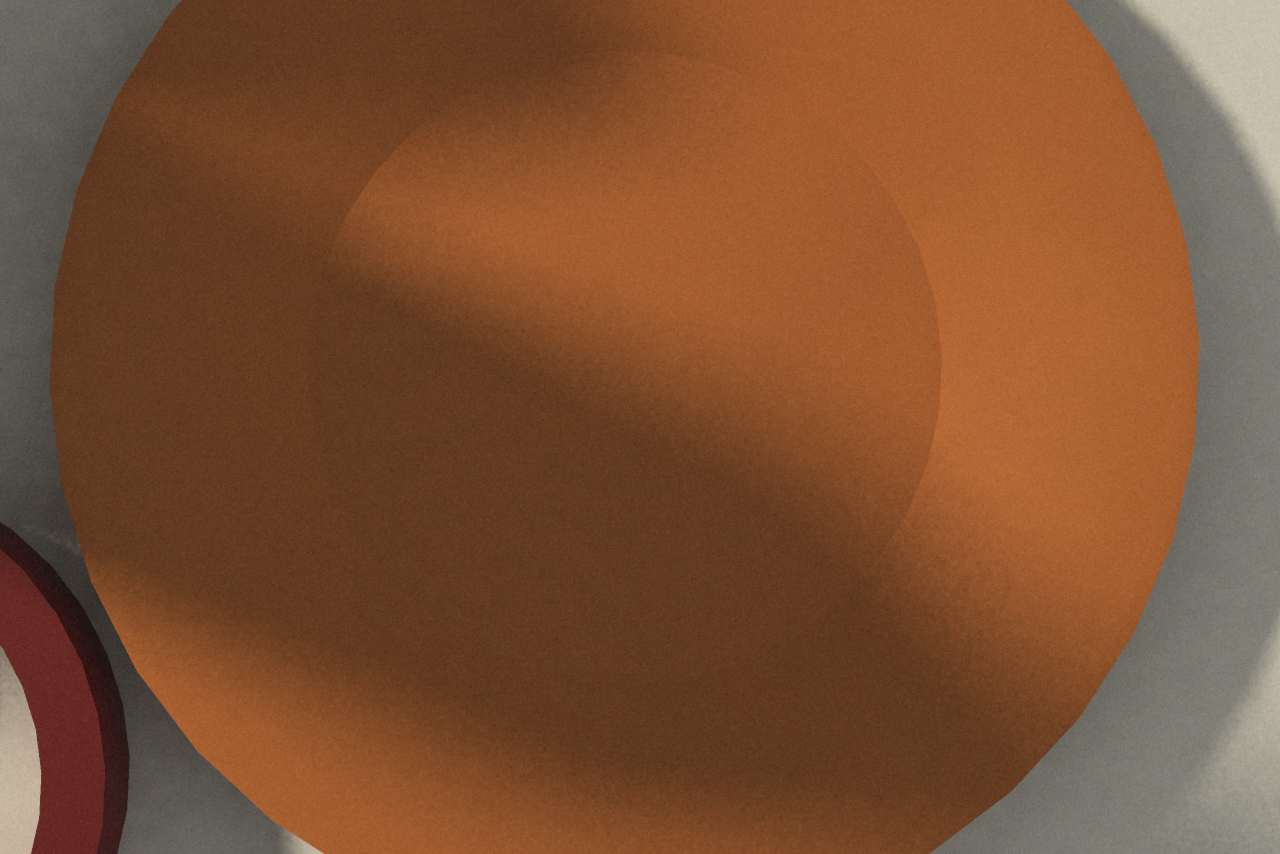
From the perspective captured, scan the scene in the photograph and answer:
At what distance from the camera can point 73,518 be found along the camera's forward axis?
50.7 centimetres

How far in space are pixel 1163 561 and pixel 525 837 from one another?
106mm

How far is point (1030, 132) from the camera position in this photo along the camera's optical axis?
0.512 m

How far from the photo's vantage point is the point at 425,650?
518mm

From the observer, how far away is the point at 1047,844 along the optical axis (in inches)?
20.60

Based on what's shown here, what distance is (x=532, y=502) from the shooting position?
0.520m

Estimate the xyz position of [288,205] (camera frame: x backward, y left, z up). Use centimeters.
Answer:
(-51.7, 5.5, 3.4)

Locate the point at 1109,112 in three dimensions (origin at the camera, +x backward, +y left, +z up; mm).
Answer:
(-508, -72, 48)

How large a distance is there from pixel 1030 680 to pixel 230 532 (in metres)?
0.125

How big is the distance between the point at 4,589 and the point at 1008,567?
0.153 meters

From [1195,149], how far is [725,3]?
7.8 cm

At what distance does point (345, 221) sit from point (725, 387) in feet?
0.213

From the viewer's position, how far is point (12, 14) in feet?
1.724

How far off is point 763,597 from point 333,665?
0.068 m

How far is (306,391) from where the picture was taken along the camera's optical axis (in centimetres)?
52.0

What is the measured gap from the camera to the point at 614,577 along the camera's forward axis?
520 millimetres

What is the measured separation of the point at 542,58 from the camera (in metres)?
0.521

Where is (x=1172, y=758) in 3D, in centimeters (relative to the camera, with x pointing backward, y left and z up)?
(-52.4, -8.4, -5.2)
